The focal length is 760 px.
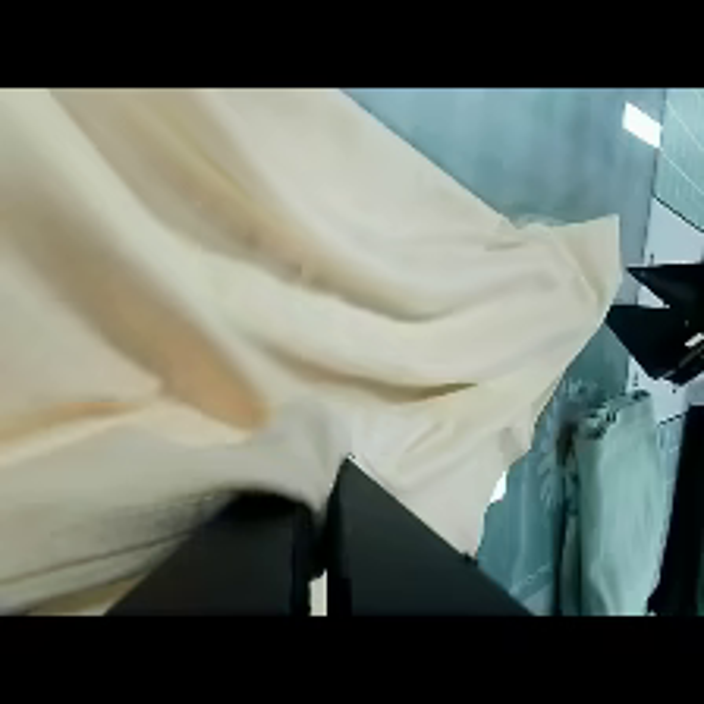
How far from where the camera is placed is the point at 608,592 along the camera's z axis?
0.694 meters

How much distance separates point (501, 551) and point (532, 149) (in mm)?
298

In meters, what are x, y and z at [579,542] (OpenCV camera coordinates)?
(0.231, 0.164, 0.693)

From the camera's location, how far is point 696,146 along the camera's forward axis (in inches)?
34.79

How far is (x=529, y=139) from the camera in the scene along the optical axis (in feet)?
1.679

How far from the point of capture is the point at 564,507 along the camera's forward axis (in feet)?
2.242

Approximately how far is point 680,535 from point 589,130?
28.57 inches

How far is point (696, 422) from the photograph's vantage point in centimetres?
110.9

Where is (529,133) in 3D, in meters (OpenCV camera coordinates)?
(0.136, -0.156, 0.511)

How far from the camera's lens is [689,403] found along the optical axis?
1056 mm

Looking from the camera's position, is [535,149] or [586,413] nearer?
[535,149]

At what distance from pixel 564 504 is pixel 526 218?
11.37 inches

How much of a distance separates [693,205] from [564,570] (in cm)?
49.2

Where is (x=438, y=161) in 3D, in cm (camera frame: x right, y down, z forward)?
(6.1, -11.2, 41.7)

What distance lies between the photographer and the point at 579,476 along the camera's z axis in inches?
26.95

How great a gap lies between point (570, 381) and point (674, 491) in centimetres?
51.4

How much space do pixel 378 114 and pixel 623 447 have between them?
1.534 feet

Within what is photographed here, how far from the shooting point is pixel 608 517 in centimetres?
68.8

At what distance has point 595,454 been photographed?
67.1 centimetres
